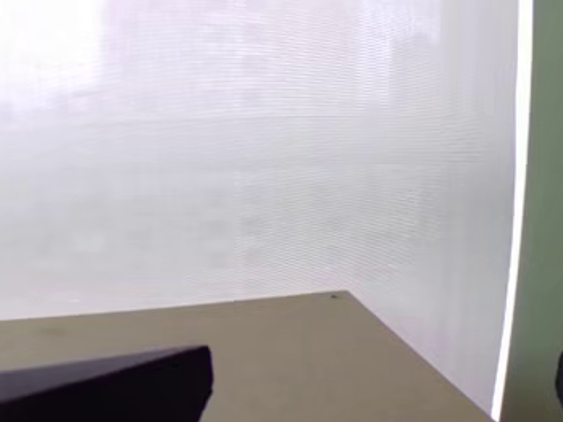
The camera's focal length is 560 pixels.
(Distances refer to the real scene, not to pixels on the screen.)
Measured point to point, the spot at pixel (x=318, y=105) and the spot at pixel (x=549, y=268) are 0.421 metres apart.
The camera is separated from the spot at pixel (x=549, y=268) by 0.738 metres.
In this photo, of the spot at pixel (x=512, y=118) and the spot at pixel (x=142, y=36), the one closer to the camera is the spot at pixel (x=142, y=36).
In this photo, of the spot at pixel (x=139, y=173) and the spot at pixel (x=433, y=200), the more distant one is the spot at pixel (x=433, y=200).
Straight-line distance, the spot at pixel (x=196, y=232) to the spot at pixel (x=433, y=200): 0.292 metres.
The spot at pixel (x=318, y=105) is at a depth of 0.613 metres.
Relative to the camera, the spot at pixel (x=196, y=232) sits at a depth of 0.601 metres.
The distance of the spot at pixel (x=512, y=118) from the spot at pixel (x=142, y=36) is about 0.473 metres.
